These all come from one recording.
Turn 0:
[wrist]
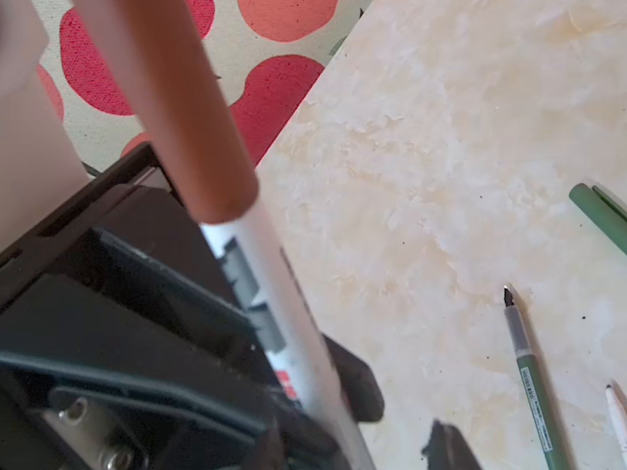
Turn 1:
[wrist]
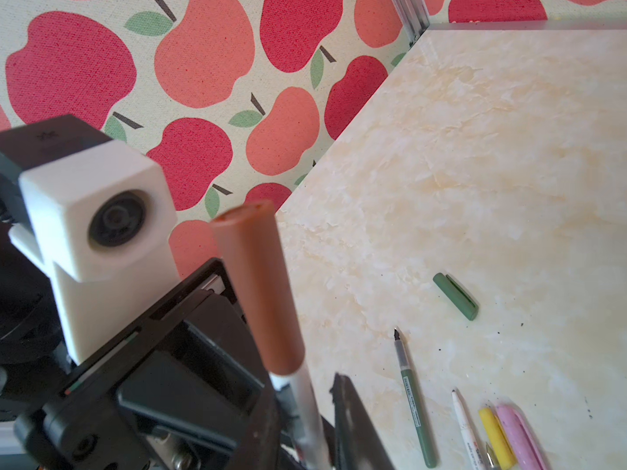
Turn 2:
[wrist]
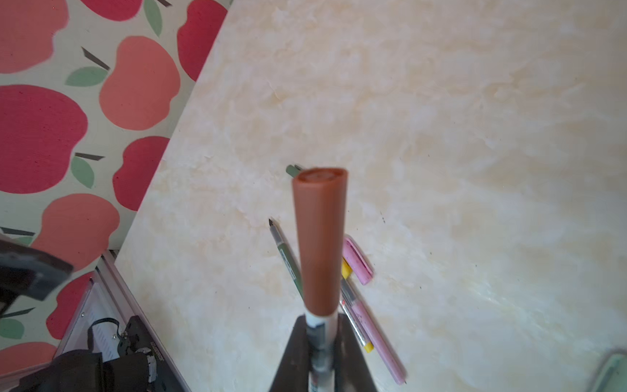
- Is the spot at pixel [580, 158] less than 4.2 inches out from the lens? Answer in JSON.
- {"answer": false}
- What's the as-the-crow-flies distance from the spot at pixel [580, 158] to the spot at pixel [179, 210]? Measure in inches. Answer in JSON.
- {"answer_in": 22.8}
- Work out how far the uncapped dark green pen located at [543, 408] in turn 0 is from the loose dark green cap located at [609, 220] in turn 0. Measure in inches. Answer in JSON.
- {"answer_in": 4.4}
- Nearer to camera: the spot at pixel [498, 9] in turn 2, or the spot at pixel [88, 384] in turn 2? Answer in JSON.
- {"answer": "spot at pixel [498, 9] in turn 2"}
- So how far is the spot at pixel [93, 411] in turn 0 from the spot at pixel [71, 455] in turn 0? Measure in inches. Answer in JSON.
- {"answer_in": 0.5}
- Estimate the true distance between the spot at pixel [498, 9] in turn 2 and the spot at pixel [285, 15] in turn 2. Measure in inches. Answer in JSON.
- {"answer_in": 13.7}
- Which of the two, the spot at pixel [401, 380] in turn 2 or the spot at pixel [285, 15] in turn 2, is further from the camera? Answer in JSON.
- {"answer": "spot at pixel [285, 15] in turn 2"}
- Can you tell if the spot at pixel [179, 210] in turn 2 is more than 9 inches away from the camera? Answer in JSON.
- {"answer": true}
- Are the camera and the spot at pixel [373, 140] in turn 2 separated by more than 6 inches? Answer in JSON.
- {"answer": true}
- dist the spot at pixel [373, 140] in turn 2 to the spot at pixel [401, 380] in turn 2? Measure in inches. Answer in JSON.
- {"answer_in": 9.9}
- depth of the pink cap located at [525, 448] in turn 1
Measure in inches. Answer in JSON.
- {"answer_in": 9.8}
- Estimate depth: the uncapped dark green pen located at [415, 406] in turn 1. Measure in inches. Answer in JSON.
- {"answer_in": 12.2}
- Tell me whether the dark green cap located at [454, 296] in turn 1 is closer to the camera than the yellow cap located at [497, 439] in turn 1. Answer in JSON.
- {"answer": false}
